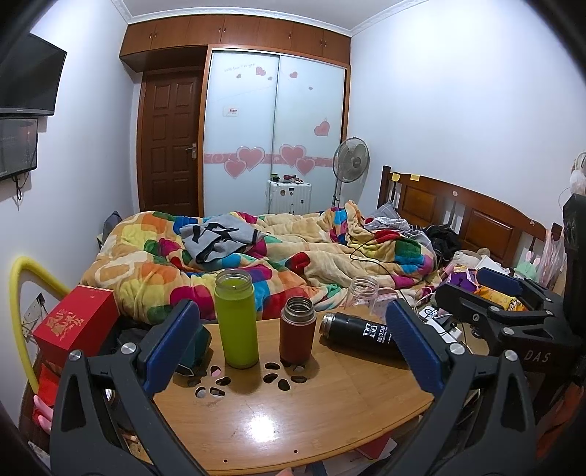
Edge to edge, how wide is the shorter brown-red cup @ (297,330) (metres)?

0.058 m

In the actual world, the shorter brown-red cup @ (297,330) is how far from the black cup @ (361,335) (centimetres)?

13.8 cm

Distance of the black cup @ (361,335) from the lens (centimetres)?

38.8 cm

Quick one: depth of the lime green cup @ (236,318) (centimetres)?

31.2 cm

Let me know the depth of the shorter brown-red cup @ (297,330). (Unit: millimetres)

339 mm

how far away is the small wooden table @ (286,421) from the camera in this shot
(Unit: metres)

0.257 m

